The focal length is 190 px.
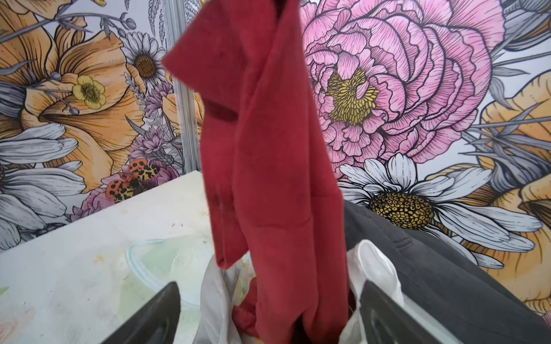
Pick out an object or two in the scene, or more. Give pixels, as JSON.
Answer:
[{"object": "hanging cloth", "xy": [268, 178]}]

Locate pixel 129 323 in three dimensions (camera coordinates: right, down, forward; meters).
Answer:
(-0.051, 0.048, 0.070)

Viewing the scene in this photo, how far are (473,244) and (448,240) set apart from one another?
3.2cm

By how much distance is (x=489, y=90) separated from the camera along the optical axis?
0.26 meters

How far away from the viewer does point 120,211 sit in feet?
1.61

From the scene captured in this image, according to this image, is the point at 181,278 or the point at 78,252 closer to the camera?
the point at 181,278

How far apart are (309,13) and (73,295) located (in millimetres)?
618

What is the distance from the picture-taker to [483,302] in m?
0.23

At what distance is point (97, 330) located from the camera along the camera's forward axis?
0.29 m

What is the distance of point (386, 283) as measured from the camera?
0.524 feet

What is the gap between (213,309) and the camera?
0.911 ft

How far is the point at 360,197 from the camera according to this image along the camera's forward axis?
415 mm

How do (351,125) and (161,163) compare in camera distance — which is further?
(161,163)

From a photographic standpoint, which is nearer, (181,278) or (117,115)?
(181,278)

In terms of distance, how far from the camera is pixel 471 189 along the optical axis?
0.30 meters

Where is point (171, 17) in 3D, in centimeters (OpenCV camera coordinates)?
(-26.0, -40.4, 50.6)

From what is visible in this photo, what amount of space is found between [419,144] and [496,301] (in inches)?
8.52

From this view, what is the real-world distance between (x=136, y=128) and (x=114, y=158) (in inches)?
3.71
